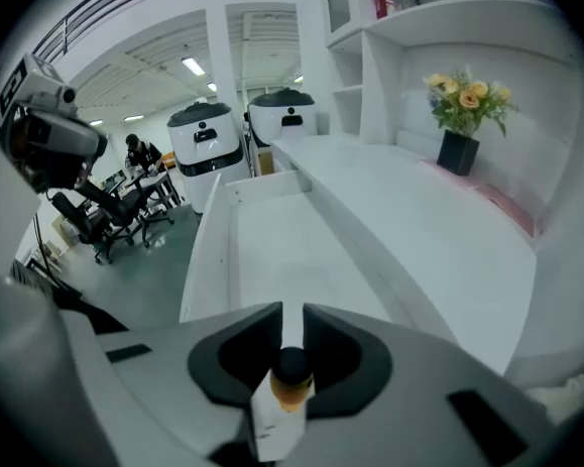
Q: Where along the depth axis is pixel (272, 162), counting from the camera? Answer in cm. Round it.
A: Looking through the camera, pixel (272, 162) is about 93 cm away.
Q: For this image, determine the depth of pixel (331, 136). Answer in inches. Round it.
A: The estimated depth of pixel (331, 136) from the camera is 30 in.
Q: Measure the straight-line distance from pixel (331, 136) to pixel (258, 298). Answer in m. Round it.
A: In the real scene, pixel (331, 136) and pixel (258, 298) are separated by 0.87 m, point to point.
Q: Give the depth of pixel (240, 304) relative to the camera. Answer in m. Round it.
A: Pixel (240, 304) lies at roughly 0.25 m from the camera.
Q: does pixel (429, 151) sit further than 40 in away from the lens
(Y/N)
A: N
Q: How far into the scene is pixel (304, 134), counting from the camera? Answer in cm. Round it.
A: The distance between the lens and pixel (304, 134) is 111 cm.
